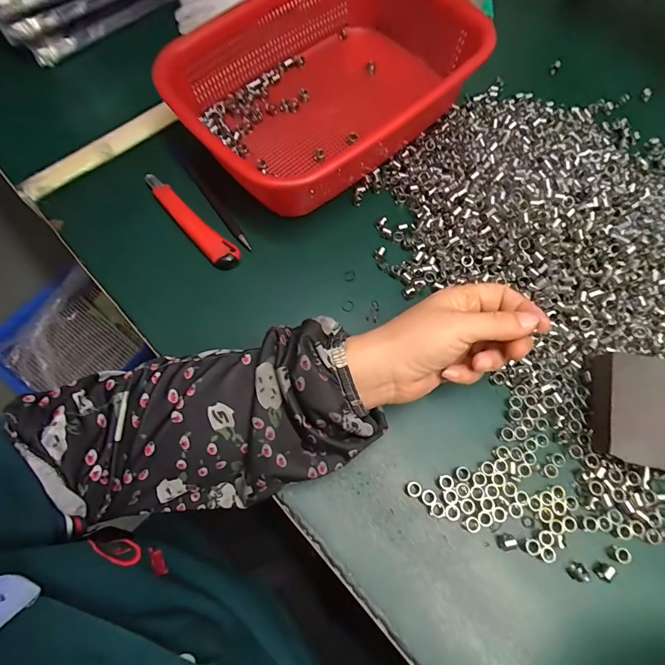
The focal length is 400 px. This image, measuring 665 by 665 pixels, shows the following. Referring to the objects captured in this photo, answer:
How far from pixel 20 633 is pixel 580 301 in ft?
1.32

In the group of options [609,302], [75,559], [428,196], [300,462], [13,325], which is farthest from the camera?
[13,325]

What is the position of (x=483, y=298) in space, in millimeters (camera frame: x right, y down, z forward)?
(103, -23, 272)

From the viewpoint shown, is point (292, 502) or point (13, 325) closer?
point (292, 502)

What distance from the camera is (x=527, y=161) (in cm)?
36.6

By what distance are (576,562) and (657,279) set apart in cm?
23.1

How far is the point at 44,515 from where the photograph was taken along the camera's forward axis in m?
0.22

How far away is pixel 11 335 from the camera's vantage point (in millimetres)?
954

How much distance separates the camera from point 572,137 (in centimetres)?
40.9

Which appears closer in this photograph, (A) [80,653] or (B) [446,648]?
(A) [80,653]

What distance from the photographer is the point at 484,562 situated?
0.28 meters

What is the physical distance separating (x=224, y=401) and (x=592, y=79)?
764 millimetres

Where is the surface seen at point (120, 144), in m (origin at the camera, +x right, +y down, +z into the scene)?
(-0.228, -0.203, 0.427)

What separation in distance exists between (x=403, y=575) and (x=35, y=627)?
21.0cm

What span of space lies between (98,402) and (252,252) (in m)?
0.18

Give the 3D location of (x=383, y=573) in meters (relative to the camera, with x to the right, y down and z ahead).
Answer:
(0.036, 0.167, 0.274)

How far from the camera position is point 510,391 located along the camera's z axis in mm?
323

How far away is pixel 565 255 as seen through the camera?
33.7 centimetres

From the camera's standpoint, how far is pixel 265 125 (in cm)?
42.5

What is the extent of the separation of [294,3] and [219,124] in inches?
6.17

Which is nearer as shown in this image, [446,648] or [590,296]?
[446,648]

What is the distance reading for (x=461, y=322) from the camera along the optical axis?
244 mm

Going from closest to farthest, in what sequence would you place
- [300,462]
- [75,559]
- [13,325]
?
[75,559] → [300,462] → [13,325]
